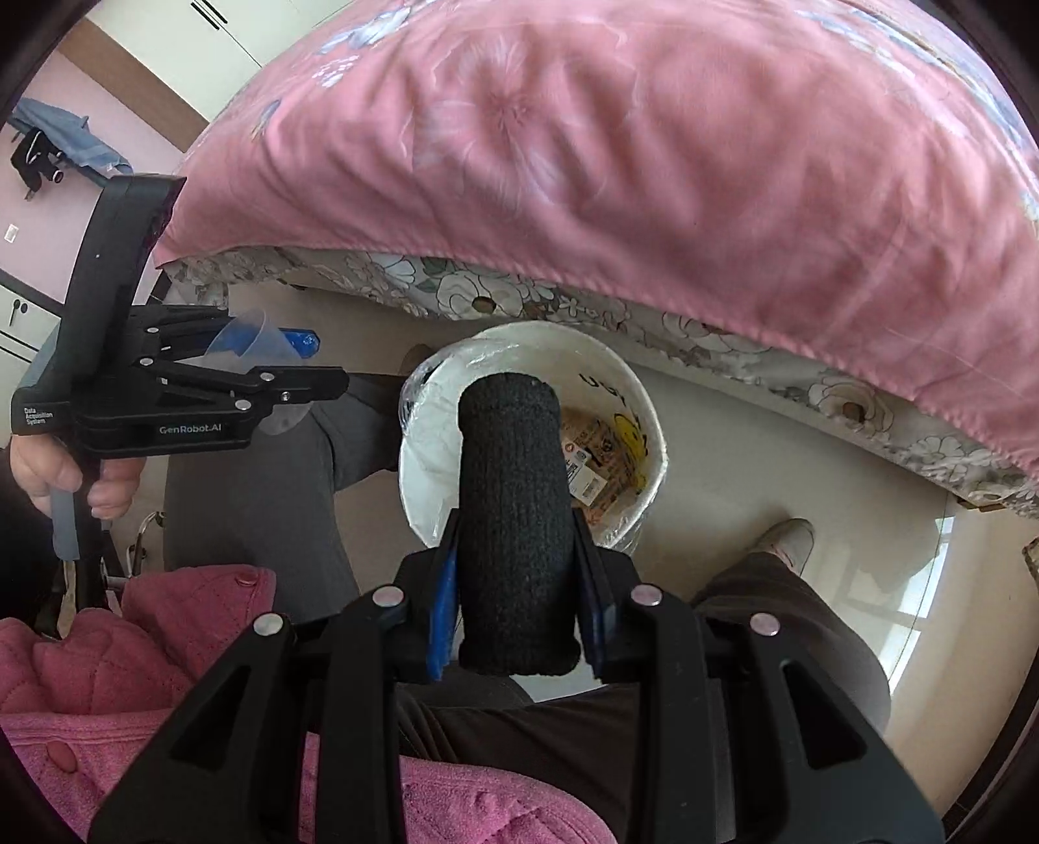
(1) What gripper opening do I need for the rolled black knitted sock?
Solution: 3.1 cm
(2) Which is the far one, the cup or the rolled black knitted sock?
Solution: the cup
